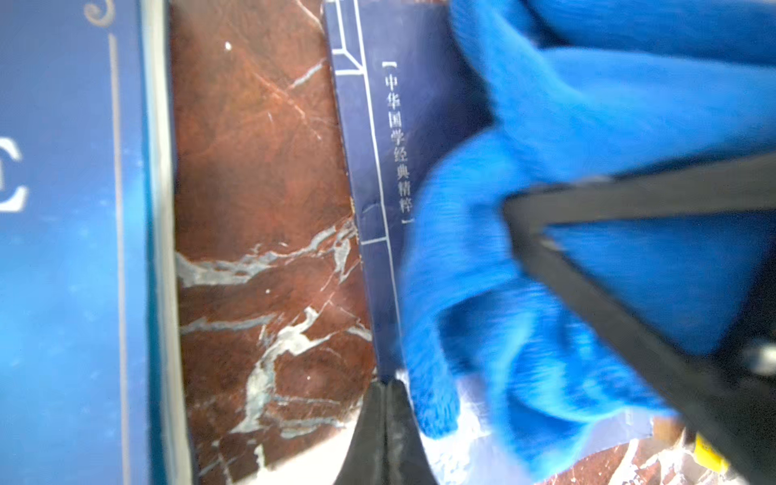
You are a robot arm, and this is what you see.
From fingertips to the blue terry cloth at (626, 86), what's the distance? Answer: about 4 inches
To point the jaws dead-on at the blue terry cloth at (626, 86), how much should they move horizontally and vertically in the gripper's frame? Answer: 2 inches to the right, 4 inches up
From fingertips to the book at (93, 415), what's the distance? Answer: about 3 inches
